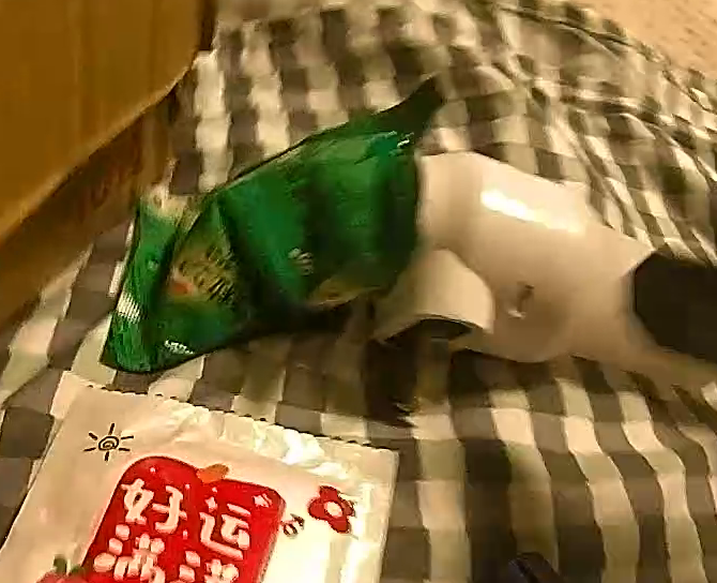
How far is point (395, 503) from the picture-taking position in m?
0.12

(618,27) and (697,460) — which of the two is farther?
(618,27)

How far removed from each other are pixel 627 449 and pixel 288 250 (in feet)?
0.29

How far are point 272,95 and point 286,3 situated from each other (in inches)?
1.52

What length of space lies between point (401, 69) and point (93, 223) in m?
0.11

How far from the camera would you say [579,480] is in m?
0.13

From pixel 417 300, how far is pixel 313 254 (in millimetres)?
22

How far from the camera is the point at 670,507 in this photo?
5.10 inches

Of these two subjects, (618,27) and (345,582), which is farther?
(618,27)

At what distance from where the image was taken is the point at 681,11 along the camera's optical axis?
30.0 centimetres

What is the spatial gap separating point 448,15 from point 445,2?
0.01 meters

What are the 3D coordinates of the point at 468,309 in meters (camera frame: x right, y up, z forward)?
(0.022, -0.003, 0.128)

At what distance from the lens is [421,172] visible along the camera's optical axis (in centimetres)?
13.3

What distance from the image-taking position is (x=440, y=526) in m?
0.12

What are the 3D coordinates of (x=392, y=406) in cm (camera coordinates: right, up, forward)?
(0.7, -2.4, 13.8)

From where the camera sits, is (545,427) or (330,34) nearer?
(545,427)

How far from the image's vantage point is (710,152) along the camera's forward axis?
241 mm

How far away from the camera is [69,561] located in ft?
0.30

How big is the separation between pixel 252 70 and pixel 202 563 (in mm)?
165

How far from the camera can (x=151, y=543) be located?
0.313ft

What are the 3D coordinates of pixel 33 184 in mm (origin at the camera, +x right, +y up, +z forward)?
(-55, 20, 103)

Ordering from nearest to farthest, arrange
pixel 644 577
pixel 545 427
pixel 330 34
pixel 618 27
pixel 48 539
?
pixel 48 539 < pixel 644 577 < pixel 545 427 < pixel 330 34 < pixel 618 27

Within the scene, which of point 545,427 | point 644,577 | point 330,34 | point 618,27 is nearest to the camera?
point 644,577
